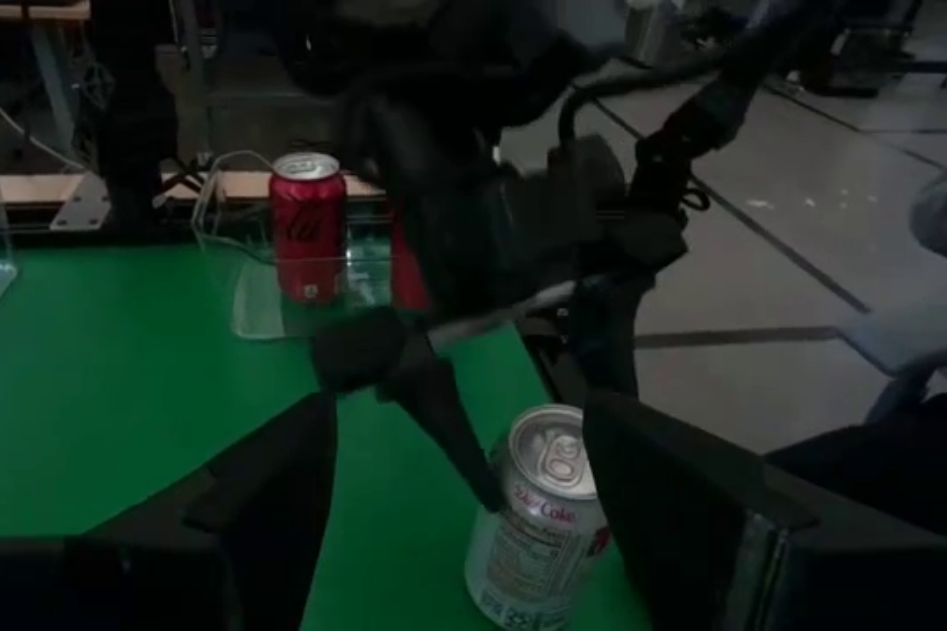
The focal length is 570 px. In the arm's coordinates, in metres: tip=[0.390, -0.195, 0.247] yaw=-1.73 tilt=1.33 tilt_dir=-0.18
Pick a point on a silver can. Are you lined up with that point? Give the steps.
Silver can: pixel (537, 544)
Spot straight below the gripper: below the picture
Error right in the picture ≈ 0.065 m
Error up in the picture ≈ 0.075 m
Picture right, in the arm's axes = (cos(yaw), sin(yaw)) = (cos(-1.73), sin(-1.73)) = (-0.159, -0.987)
Picture up, in the arm's axes = (-sin(yaw), cos(yaw)) = (0.987, -0.159)
Move = error right × picture right + error up × picture up = 0.065 × (-0.159, -0.987) + 0.075 × (0.987, -0.159) = (0.064, -0.076) m
New position = tip + move = (0.390, -0.195) + (0.064, -0.076) = (0.454, -0.271) m
Length of the move = √(0.064² + (-0.076)²) = 0.099 m
Lined up (within 0.02 m)? 0.099 ≥ 0.02, so no
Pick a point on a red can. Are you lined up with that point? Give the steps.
Red can: pixel (307, 181)
Spot straight below the gripper: below the picture
Error right in the picture ≈ -0.080 m
Error up in the picture ≈ 0.364 m
Picture right, in the arm's axes = (cos(yaw), sin(yaw)) = (cos(-1.73), sin(-1.73)) = (-0.159, -0.987)
Picture up, in the arm's axes = (-sin(yaw), cos(yaw)) = (0.987, -0.159)
Move = error right × picture right + error up × picture up = -0.080 × (-0.159, -0.987) + 0.364 × (0.987, -0.159) = (0.372, 0.021) m
New position = tip + move = (0.390, -0.195) + (0.372, 0.021) = (0.762, -0.174) m
Length of the move = √(0.372² + 0.021²) = 0.373 m
Lined up (within 0.02 m)? 0.373 ≥ 0.02, so no
